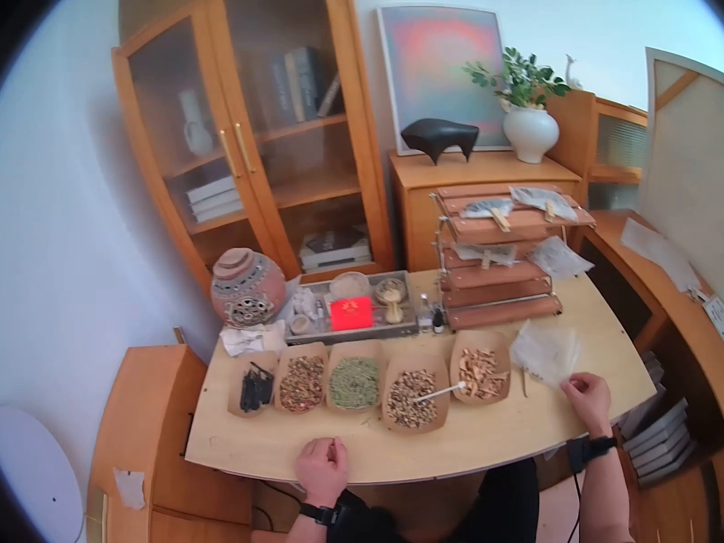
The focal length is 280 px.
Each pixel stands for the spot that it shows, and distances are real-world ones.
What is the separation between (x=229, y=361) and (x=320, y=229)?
659mm

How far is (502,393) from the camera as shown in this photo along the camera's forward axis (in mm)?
443

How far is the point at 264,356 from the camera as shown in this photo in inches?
23.71

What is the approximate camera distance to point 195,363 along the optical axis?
0.820 m

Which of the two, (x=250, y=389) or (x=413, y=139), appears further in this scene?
(x=413, y=139)

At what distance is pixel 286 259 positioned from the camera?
94.6 centimetres

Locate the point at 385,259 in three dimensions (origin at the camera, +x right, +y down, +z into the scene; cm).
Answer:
(8.0, -4.3, 96.1)

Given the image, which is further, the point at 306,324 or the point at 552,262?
the point at 306,324

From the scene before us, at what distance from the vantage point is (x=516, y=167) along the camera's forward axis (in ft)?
2.619

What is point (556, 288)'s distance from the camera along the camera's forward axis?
1.948 ft

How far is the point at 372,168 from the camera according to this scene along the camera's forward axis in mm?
765

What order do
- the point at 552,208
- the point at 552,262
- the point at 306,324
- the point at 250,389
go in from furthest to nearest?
the point at 306,324 > the point at 250,389 > the point at 552,262 > the point at 552,208

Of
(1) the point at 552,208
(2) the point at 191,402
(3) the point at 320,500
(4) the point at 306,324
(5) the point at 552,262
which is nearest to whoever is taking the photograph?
(3) the point at 320,500

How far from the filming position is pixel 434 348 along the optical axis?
56.6cm

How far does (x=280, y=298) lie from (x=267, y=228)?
274mm

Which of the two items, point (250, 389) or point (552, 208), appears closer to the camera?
point (552, 208)

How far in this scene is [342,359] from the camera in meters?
0.578

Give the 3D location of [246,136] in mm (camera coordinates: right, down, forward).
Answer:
(-328, -376, 666)

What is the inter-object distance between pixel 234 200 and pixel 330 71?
0.493m

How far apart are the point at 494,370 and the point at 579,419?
0.210m

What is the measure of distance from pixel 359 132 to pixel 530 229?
1.673 ft

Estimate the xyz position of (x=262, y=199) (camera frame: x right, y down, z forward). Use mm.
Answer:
(-305, -219, 794)

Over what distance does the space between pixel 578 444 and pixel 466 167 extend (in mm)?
842
